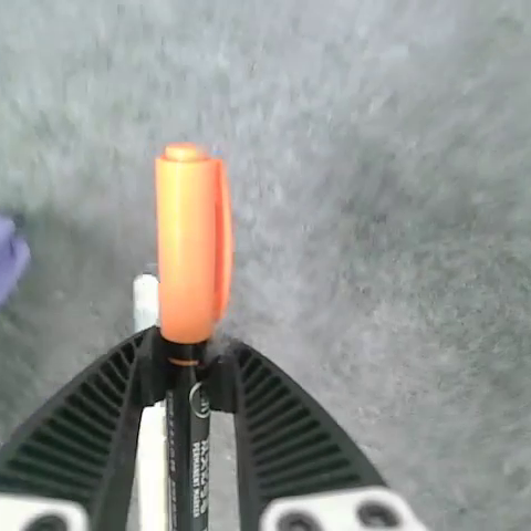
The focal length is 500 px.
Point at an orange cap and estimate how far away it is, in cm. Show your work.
Pixel: (193, 249)
Opposite edges: (157, 244), (231, 242)
Size in the image = √((231 - 157)² + (244 - 242)²) = 74 px
True size ≈ 1.9 cm
Distance from the camera = focal length × true size / size in the image = 500 × 1.9 / 74 = 12.8 cm
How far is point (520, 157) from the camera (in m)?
0.247
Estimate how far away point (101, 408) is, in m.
0.102
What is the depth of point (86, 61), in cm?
24.8
